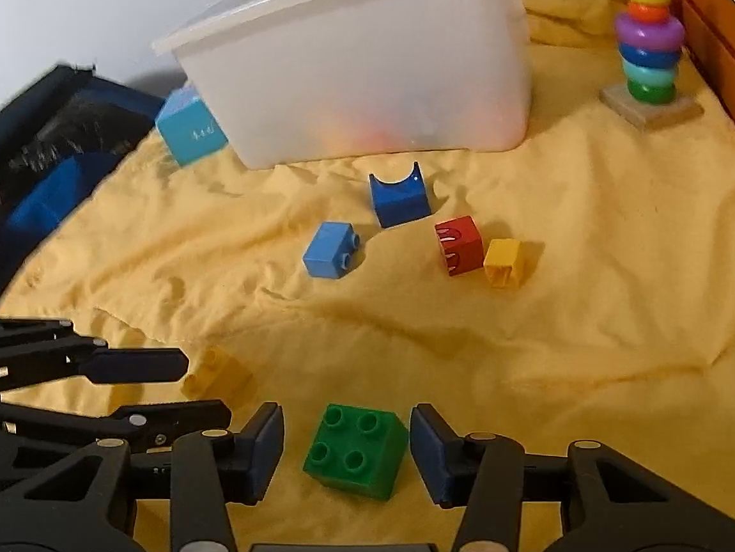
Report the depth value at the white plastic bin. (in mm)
around 260 mm
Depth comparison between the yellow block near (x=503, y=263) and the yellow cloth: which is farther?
the yellow block
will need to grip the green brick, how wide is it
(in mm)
around 35 mm
